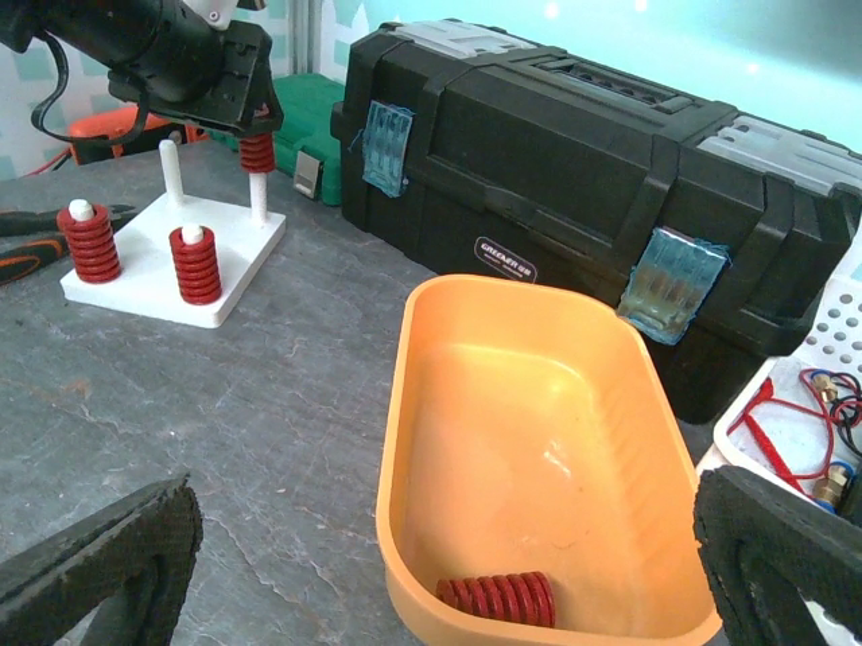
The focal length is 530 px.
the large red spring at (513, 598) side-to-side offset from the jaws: Right by 38 mm.
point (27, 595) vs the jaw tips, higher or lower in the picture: Lower.
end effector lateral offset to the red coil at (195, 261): Left by 168 mm.
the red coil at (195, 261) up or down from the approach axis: Down.
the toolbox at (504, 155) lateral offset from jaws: Right by 50 mm.
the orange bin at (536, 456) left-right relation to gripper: Right.
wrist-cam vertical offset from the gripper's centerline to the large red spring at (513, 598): Down by 153 mm.
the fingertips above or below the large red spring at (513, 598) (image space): Above.
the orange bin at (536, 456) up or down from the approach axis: Down.
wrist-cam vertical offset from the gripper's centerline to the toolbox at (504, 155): Up by 8 mm.
